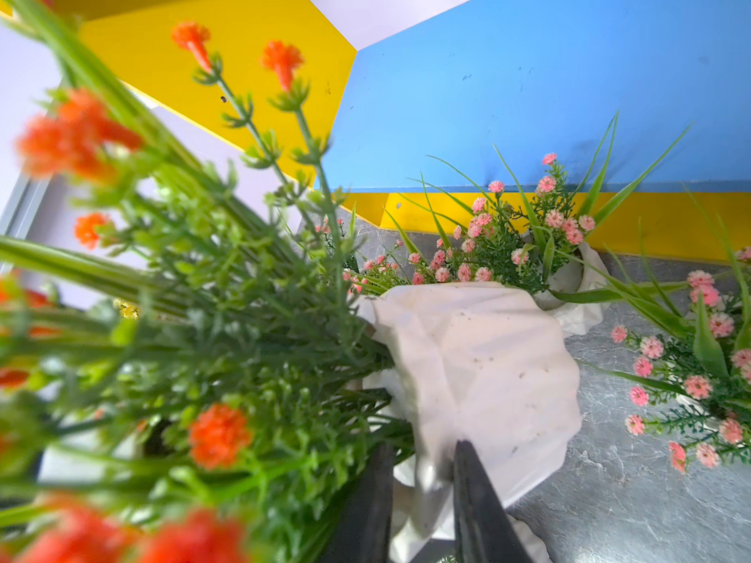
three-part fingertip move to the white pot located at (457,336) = right 0.5 inches, up 0.9 inches and forward 1.0 inches
